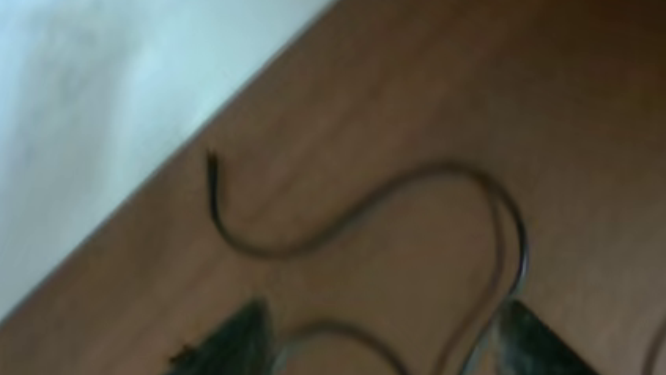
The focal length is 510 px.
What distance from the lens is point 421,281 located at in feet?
1.323

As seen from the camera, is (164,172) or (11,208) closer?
(11,208)

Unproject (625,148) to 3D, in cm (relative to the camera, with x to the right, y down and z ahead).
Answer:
(22.5, -2.9, 37.1)

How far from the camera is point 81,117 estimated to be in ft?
1.296

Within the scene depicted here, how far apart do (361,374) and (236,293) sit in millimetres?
125

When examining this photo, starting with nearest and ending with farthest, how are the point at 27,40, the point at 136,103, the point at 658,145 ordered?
the point at 27,40 → the point at 658,145 → the point at 136,103

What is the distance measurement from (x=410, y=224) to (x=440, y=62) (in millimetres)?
143

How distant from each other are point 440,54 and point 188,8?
0.684 feet

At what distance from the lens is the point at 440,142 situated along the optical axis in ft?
1.376

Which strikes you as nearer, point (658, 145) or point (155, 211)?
point (658, 145)

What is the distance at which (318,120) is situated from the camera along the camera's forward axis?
0.460m

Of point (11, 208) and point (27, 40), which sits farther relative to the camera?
point (11, 208)

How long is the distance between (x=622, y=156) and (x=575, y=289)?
107 millimetres

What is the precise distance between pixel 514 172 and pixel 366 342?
17.7cm

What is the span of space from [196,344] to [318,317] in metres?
0.111

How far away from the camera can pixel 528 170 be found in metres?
0.392

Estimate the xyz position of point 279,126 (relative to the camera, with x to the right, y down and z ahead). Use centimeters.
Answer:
(-4.8, -5.6, 47.1)

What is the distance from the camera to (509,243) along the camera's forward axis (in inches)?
15.22

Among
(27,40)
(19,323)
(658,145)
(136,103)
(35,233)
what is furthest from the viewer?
(19,323)

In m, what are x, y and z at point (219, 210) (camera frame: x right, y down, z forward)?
(-0.100, 0.019, 0.473)

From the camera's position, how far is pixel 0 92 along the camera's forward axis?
0.340 metres

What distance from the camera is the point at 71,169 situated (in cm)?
43.0

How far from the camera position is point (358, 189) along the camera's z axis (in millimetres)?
435
